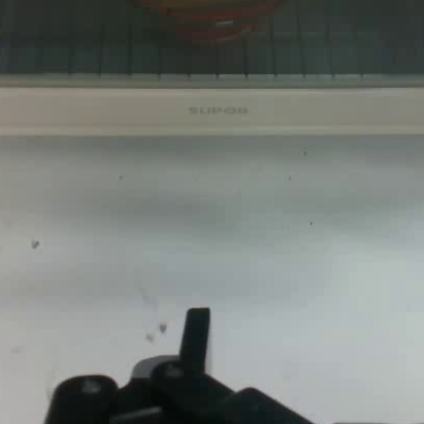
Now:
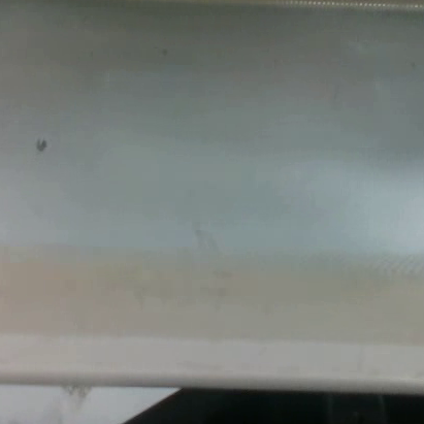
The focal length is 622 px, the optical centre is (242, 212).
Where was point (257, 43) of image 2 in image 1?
[183, 160]
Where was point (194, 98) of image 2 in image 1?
[141, 198]
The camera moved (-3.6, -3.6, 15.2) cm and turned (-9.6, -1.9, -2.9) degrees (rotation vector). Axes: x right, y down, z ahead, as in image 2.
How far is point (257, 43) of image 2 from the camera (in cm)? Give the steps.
Match in image 1: (183, 160)
Lens distortion: small
Without the rotation = (183, 160) rotated by (9.6, 1.9, 2.9) degrees = (208, 50)
Shift in x = 208 − 257 = -49 px
Pixels from centre = 208 − 242 = -34 px
Depth = (focal length × move right − pixels from centre × move ahead) ÷ shift = (622 × (-3.6) − (-34) × 15.2) ÷ (-49) = (-2239.2 − (-516.8)) ÷ (-49) = -1722.4 ÷ (-49) = 35.2 cm
